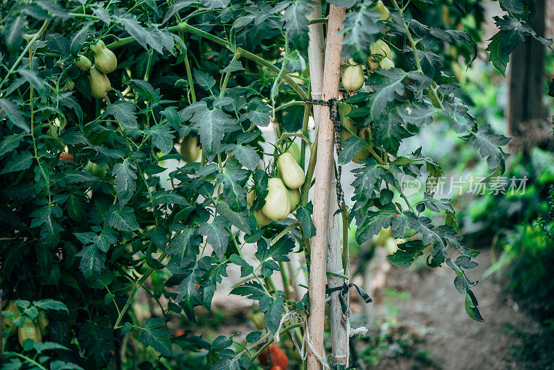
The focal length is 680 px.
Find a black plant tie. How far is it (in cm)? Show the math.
Pixel: (337, 142)
Endpoints: (329, 99), (341, 211)
Size in pixels = √((341 - 329)² + (211 - 99)²) = 113 px
Actual size ≈ 15.5 cm
Depth = focal length · actual size / size in pixels = 680 · 15.5 / 113 = 93.3 cm
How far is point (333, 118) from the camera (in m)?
0.93
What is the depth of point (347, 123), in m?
0.96
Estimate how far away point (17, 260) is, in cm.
95.6
